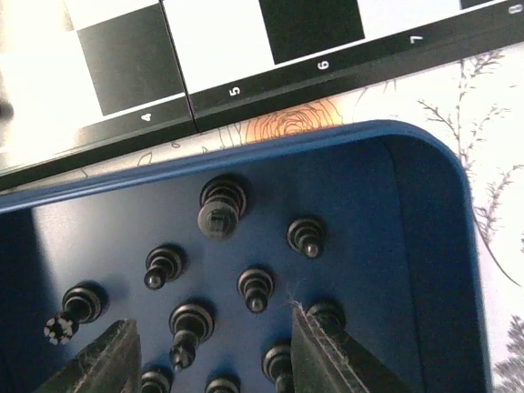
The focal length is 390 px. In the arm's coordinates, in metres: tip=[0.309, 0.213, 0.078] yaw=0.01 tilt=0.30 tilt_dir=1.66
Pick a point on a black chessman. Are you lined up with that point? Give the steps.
Black chessman: pixel (85, 300)
Spot straight below the gripper: (230, 258)
Gap right in the image ≈ -0.061 m
Gap up in the image ≈ -0.016 m
Image right, in the arm's axes = (cos(yaw), sin(yaw)) = (cos(0.01), sin(0.01)) = (1.000, 0.010)
Image up, in the arm's axes = (-sin(yaw), cos(yaw)) = (-0.010, 1.000)
Move = gap right × image right + gap up × image up = -0.061 × (1.000, 0.010) + (-0.016) × (-0.010, 1.000) = (-0.061, -0.017) m
Goal = tip + move = (0.309, 0.213) + (-0.061, -0.017) = (0.248, 0.196) m
Distance to move = √((-0.061)² + (-0.017)²) = 0.063 m
Lined up (within 0.02 m)? 0.063 ≥ 0.02, so no
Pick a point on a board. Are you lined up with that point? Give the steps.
Board: pixel (119, 65)
Spot straight below the gripper: (230, 258)
Gap right in the image ≈ -0.039 m
Gap up in the image ≈ 0.076 m
Image right, in the arm's axes = (cos(yaw), sin(yaw)) = (cos(0.01), sin(0.01)) = (1.000, 0.010)
Image up, in the arm's axes = (-sin(yaw), cos(yaw)) = (-0.010, 1.000)
Move = gap right × image right + gap up × image up = -0.039 × (1.000, 0.010) + 0.076 × (-0.010, 1.000) = (-0.040, 0.076) m
Goal = tip + move = (0.309, 0.213) + (-0.040, 0.076) = (0.269, 0.289) m
Distance to move = √((-0.040)² + 0.076²) = 0.086 m
Lined up (within 0.02 m)? 0.086 ≥ 0.02, so no
